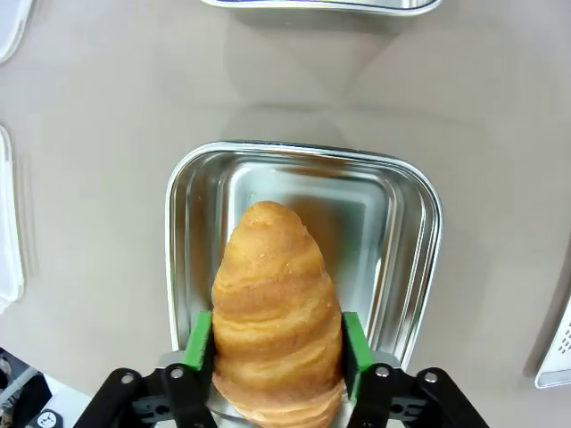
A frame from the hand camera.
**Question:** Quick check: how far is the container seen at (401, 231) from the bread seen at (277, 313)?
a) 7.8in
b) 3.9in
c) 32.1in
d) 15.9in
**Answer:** b

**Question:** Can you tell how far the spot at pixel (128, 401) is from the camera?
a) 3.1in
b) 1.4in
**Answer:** a

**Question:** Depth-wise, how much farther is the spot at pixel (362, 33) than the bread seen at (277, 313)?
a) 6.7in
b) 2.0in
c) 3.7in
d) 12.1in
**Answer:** b

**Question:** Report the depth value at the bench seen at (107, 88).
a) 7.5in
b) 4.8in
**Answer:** a

